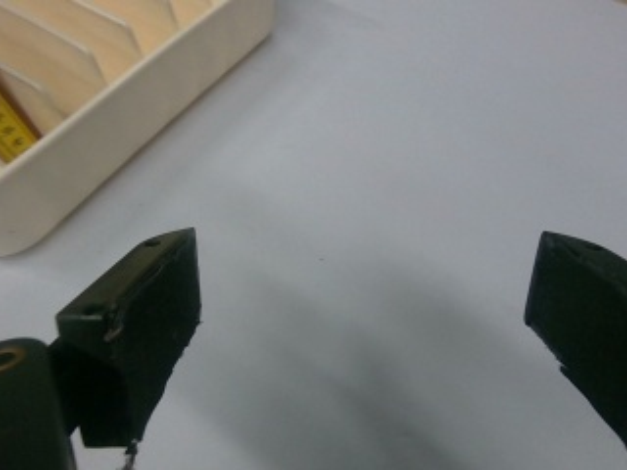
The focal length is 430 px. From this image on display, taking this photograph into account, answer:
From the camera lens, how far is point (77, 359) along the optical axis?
0.065m

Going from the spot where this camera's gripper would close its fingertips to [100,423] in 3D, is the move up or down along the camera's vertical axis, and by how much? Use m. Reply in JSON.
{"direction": "down", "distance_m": 0.024}

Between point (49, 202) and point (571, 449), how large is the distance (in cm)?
23.6

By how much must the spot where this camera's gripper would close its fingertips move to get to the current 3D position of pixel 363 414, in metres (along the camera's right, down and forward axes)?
(0.009, 0.065, 0.057)

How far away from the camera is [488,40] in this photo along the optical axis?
291 mm

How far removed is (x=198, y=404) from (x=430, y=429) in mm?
92

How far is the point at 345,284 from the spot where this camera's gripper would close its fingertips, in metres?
0.085

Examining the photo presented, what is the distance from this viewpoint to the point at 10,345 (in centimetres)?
6.4

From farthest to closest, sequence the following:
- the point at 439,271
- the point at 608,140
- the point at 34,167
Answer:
the point at 608,140, the point at 439,271, the point at 34,167

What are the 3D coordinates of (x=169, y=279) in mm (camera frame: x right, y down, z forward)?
(-27, 8, 81)

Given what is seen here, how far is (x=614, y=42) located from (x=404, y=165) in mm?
204

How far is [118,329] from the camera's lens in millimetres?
65

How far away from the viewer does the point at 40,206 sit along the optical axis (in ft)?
0.584

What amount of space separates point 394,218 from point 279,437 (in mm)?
114

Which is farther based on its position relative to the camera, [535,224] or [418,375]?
[535,224]

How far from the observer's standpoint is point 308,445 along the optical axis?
0.163 meters

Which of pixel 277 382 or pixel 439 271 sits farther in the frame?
pixel 439 271

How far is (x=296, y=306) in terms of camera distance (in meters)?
0.190

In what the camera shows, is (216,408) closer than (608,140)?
Yes

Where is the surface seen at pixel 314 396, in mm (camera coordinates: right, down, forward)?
(1, 65, 171)

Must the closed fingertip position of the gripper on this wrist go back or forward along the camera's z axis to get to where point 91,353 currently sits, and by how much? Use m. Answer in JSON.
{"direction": "back", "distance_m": 0.047}

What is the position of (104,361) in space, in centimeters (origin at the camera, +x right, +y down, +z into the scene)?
(-3.2, 1.9, 6.5)

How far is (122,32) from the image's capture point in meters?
0.185

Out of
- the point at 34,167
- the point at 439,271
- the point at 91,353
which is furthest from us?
the point at 439,271

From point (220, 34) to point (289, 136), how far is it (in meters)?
0.063

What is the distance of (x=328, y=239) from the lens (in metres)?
0.207

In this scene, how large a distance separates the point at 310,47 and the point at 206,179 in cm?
12.1
